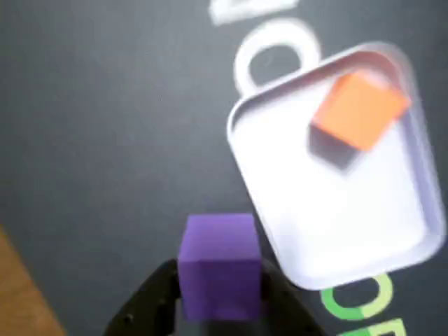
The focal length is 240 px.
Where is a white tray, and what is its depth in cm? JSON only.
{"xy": [329, 223], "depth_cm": 14.5}
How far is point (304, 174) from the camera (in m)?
0.14
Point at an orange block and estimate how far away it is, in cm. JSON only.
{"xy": [360, 108], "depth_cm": 10.5}
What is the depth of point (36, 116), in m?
0.15
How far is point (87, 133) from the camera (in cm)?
15.0
